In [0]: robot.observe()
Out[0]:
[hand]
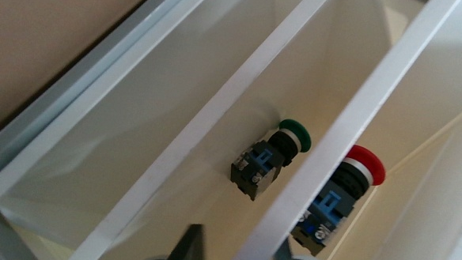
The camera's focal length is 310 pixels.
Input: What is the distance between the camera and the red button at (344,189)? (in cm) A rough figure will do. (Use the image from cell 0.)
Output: 22
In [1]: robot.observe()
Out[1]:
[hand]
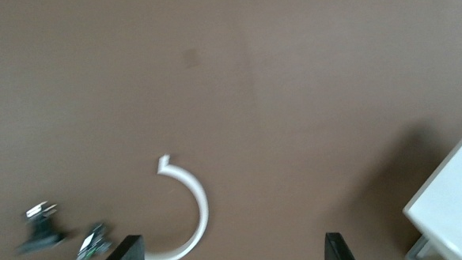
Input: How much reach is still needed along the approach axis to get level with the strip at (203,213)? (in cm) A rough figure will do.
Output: 35
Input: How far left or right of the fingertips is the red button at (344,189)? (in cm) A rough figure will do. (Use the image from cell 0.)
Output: 7 right
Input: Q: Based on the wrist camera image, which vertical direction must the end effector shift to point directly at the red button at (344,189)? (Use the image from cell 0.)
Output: up
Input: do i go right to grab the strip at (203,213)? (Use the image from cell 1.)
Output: No
